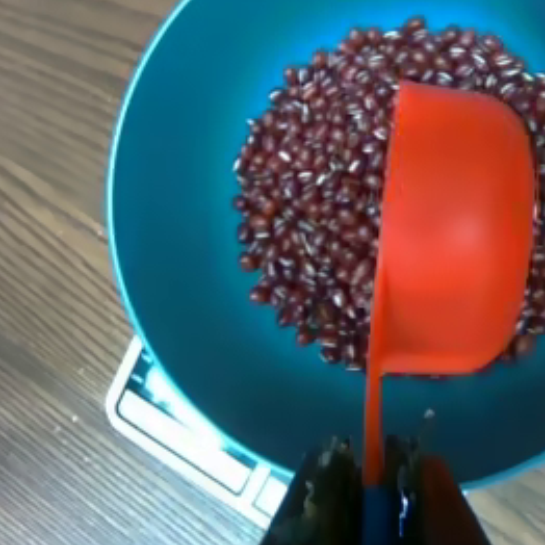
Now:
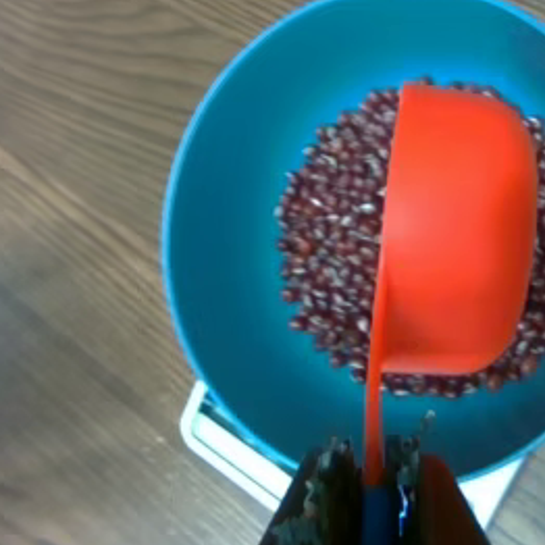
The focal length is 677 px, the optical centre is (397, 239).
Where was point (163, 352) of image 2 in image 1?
[78, 319]
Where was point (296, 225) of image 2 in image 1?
[258, 182]
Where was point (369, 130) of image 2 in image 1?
[349, 75]
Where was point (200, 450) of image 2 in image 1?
[126, 430]
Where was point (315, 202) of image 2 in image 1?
[282, 156]
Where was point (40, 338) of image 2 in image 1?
out of view
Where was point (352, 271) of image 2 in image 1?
[328, 238]
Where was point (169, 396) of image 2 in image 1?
[86, 369]
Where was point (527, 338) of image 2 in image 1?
[524, 317]
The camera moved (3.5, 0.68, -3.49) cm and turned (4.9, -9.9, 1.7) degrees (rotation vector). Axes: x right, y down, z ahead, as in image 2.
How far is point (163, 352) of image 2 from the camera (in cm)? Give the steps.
Match in image 1: (78, 319)
Lens distortion: small
With the camera's turn undone = (78, 319) rotated by (-4.9, 9.9, -1.7) degrees = (211, 379)
Parallax in x = 211 - 163 = 48 px
Pixels from centre = 211 - 397 = -186 px
Depth = (focal length * move right - pixels from centre * move ahead) / parallax = (677 * 3.5 - (-186) * (-3.49)) / 48 = (2369.5 - 649.14) / 48 = 1720.36 / 48 = 35.8 cm
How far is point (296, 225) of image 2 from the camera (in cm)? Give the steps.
Match in image 1: (258, 182)
Lens distortion: small
With the camera's turn undone = (258, 182) rotated by (-4.9, 9.9, -1.7) degrees = (376, 243)
Parallax in x = 376 - 296 = 80 px
Pixels from centre = 376 - 397 = -21 px
Depth = (focal length * move right - pixels from centre * move ahead) / parallax = (677 * 3.5 - (-21) * (-3.49)) / 80 = (2369.5 - 73.29) / 80 = 2296.21 / 80 = 28.7 cm
